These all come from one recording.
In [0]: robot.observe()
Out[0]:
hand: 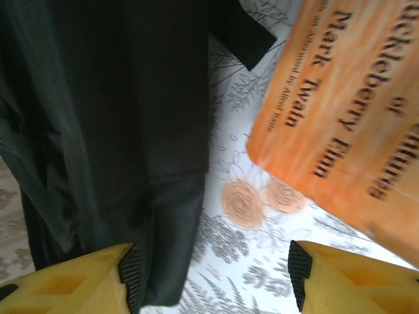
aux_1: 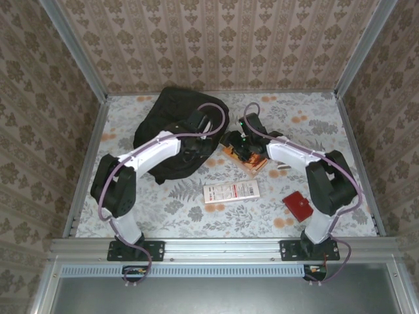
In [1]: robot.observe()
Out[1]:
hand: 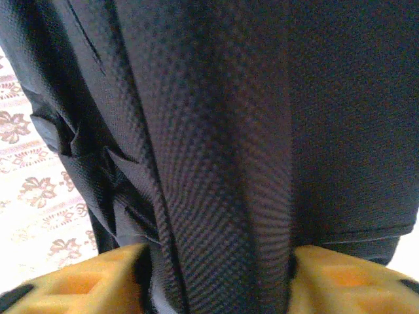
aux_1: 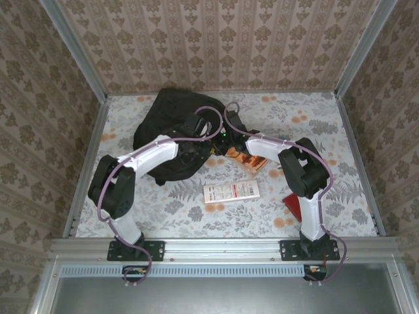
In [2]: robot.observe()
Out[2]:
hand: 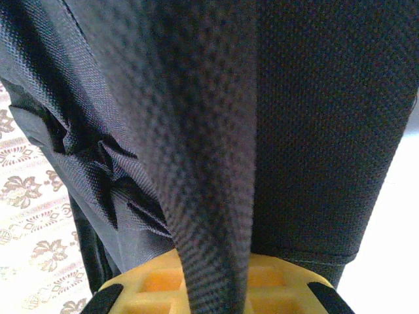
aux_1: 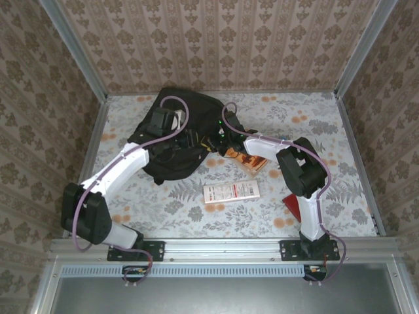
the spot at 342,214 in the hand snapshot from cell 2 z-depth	8cm
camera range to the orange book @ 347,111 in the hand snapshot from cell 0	11cm
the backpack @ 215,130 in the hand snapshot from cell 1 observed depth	5cm
